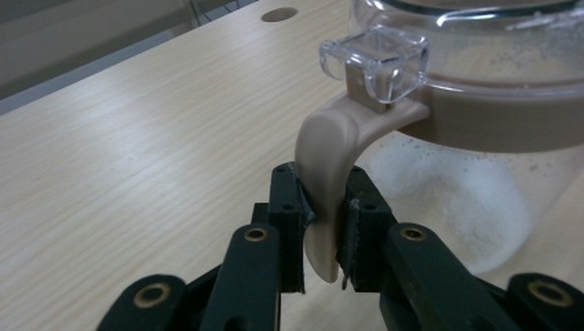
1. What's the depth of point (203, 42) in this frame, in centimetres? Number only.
37
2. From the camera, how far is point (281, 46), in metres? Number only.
0.32
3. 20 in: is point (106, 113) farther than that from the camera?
no
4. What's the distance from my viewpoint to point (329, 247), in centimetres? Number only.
9
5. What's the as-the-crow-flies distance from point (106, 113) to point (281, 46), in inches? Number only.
7
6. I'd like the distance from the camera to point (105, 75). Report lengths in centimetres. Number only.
35
